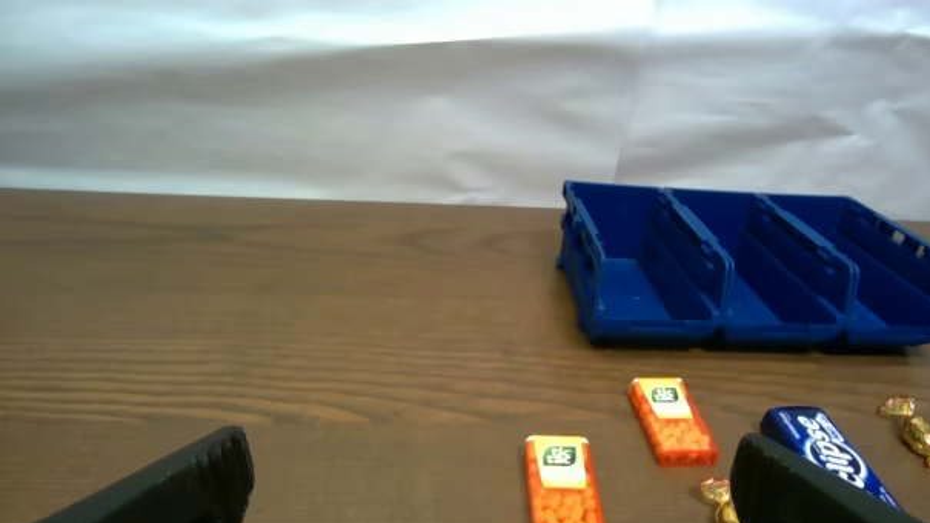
- The blue tray at (695, 266) doesn't move. Which direction in the frame, up or down, does the orange box at (564, 502) have to travel to reach it?
- Up
- Pretend the robot grabs the gold-wrapped candy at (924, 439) and brings it to the orange box at (564, 502). Does the gripper carry it left or right in the frame?
- Left
- Based on the image, should the gripper go left or right to retreat from the blue pack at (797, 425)?
- Left
- In the displayed image, does the blue pack lie down or up relative to the blue tray at (695, 266)?
- Down
- Where the blue tray at (695, 266) is the reference, is the gold-wrapped candy right or left of it in the photo?
- Right
